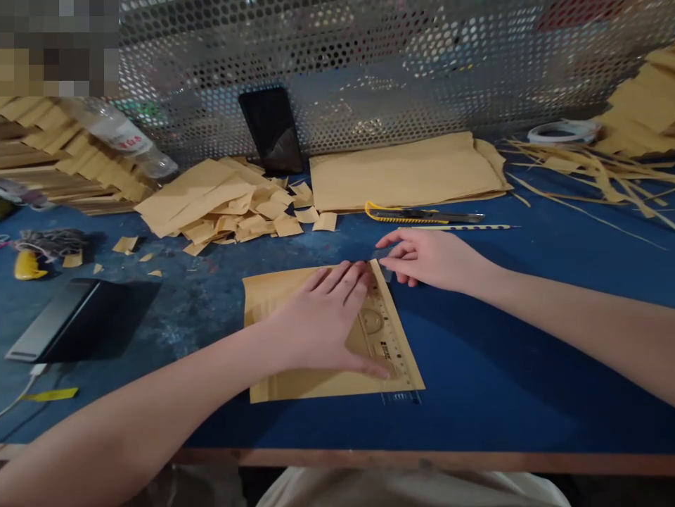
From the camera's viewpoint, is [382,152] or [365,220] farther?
[382,152]

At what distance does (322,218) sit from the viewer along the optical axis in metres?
0.359

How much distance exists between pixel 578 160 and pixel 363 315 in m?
0.465

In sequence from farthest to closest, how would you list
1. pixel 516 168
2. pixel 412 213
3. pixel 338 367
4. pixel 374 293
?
pixel 516 168, pixel 412 213, pixel 374 293, pixel 338 367

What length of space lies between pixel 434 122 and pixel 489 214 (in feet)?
0.867

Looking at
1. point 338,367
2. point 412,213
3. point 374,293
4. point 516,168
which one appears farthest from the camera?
point 516,168

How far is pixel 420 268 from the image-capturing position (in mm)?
260

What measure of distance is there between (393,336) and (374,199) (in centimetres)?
26.9

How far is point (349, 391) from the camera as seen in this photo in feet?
0.739

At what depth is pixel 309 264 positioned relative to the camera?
32.0cm

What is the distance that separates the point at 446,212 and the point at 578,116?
38.2 centimetres

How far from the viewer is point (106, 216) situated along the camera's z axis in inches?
16.15

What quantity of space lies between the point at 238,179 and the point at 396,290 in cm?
36.2

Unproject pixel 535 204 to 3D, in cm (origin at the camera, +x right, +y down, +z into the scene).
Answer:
(28.8, -9.4, 36.4)

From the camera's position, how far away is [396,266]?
27.2 cm

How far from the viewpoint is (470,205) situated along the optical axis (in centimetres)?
36.1

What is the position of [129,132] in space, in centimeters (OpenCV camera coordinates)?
(-32.2, -24.8, 31.7)

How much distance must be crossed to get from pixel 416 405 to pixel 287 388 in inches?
5.03

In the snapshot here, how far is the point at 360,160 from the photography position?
44.0 centimetres

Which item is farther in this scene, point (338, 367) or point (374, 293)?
point (374, 293)

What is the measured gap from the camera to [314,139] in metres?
0.442

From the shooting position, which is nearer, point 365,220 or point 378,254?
point 378,254

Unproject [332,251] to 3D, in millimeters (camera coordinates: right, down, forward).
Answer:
(-8, -3, 330)
